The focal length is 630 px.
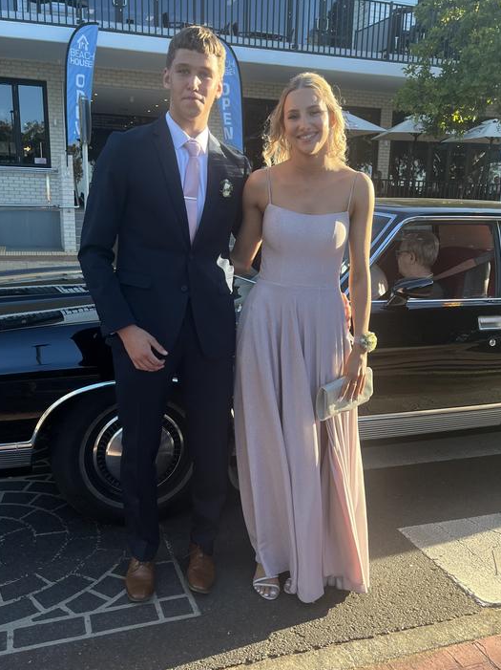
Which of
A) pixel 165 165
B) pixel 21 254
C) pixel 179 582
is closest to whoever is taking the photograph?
pixel 165 165

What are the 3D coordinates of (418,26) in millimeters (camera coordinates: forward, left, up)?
(14872, -3920, 7185)

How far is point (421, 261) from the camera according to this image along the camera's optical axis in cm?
366

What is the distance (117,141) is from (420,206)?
1912mm

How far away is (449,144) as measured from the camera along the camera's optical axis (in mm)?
17439

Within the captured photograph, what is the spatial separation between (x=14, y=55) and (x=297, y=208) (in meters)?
13.2

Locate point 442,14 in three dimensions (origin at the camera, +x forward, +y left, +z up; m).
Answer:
(12.23, -3.68, 6.13)

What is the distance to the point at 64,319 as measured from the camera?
3.00 meters

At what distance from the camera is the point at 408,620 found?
2527 millimetres

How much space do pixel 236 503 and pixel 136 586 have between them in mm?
1002

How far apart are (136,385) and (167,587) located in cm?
94

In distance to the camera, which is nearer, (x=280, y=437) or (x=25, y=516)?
(x=280, y=437)

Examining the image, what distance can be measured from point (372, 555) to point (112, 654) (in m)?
1.32

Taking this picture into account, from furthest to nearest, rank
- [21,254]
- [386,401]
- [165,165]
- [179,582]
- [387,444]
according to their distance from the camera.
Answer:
[21,254]
[387,444]
[386,401]
[179,582]
[165,165]

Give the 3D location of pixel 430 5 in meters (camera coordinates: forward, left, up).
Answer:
(12.17, -3.44, 6.28)

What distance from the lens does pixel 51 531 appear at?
3.08m

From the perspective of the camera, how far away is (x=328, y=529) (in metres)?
2.62

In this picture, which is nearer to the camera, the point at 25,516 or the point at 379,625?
the point at 379,625

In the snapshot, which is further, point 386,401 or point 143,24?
point 143,24

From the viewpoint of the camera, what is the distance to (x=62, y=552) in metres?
2.90

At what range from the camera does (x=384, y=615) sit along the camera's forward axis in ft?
8.38

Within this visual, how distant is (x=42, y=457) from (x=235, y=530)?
1.02m

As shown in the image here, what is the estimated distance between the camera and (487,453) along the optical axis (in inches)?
169
